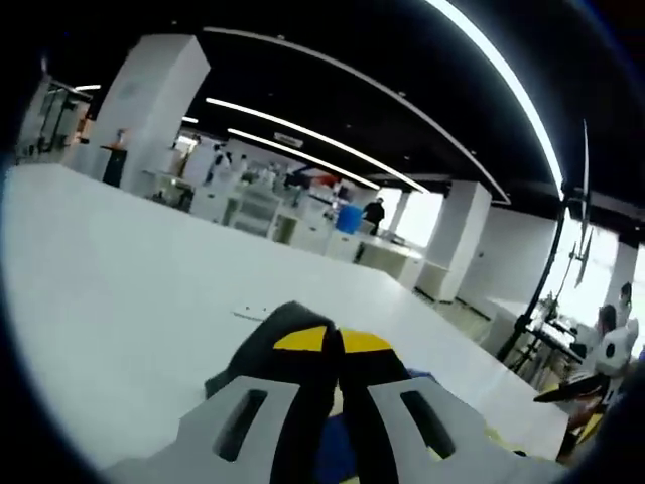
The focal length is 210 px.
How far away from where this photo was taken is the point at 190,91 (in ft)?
6.683

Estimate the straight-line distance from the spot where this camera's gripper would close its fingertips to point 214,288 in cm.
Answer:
37.3

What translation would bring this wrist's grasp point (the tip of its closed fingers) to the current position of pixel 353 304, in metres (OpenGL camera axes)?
(0.066, -0.145, -0.481)

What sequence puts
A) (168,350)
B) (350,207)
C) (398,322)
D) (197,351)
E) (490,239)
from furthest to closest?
(490,239), (350,207), (398,322), (197,351), (168,350)

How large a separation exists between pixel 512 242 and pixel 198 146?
5787mm

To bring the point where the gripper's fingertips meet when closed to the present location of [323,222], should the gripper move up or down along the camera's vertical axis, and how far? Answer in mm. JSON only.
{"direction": "up", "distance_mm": 223}

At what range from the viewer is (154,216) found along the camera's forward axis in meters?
0.594

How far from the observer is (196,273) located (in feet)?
1.357

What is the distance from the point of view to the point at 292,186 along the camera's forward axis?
5524 mm

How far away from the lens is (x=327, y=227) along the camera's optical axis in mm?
2477

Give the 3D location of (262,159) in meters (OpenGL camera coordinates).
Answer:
(-2.077, 2.330, -5.914)

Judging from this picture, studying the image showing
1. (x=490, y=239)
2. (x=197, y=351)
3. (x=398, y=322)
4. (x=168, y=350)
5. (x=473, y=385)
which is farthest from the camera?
(x=490, y=239)

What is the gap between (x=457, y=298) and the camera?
14.405ft

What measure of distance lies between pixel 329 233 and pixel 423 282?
2.656 meters

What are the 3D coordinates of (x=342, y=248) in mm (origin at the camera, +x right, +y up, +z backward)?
(123, -130, -2509)

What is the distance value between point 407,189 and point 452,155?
91.48 inches

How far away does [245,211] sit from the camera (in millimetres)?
2074

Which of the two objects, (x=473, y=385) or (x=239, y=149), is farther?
(x=239, y=149)

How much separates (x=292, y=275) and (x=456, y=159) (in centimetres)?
420.9

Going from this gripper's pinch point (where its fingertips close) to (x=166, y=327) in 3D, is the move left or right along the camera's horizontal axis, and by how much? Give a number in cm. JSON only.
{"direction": "left", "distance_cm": 24.6}

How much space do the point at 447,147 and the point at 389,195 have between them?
2543mm

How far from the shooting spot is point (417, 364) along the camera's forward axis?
0.380 metres

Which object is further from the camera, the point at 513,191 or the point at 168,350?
the point at 513,191

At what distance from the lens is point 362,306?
0.612 m

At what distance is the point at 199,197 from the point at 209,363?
2.123 meters

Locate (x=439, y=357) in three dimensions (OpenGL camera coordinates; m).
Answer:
(0.270, -0.300, -0.424)

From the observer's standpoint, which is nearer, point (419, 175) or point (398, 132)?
point (398, 132)
